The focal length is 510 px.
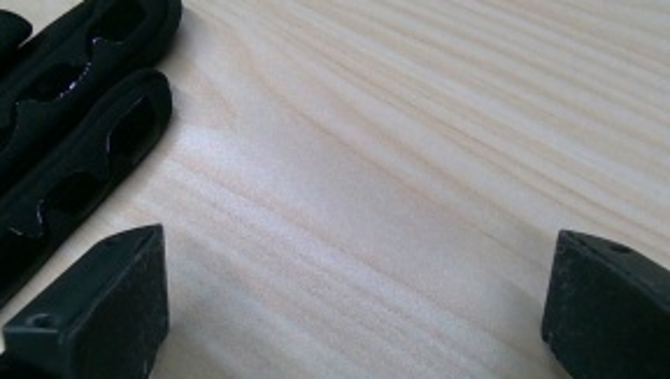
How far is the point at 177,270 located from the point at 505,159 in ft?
0.271

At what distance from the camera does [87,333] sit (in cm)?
5.8

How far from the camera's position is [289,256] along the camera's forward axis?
0.111 meters

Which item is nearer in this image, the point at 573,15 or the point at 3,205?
the point at 3,205

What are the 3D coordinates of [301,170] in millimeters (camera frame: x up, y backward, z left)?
(4, -123, 8)

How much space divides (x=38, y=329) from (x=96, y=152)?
0.225 feet

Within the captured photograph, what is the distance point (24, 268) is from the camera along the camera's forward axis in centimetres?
10.4

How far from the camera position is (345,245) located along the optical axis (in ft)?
0.371

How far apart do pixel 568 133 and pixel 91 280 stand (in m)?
0.116

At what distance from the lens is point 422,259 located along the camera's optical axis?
11.2 cm

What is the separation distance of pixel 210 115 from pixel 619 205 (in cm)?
10.2

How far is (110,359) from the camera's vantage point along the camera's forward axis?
65mm

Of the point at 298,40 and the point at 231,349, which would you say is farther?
the point at 298,40

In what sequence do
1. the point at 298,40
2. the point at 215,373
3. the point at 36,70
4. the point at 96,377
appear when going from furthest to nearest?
the point at 298,40 → the point at 36,70 → the point at 215,373 → the point at 96,377

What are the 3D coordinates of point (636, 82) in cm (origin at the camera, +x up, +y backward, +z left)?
(2.9, -14.3, -8.1)

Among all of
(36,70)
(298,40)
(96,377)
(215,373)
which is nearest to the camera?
(96,377)

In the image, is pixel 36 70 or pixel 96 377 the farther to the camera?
pixel 36 70

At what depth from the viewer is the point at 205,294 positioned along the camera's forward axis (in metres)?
0.105

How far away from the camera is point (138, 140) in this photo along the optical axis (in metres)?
0.121

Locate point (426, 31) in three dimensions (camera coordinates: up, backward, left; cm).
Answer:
(4.6, -15.1, -2.6)

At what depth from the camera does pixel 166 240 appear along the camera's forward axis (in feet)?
0.367

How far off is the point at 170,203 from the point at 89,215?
0.062ft

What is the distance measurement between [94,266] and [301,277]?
0.047 meters
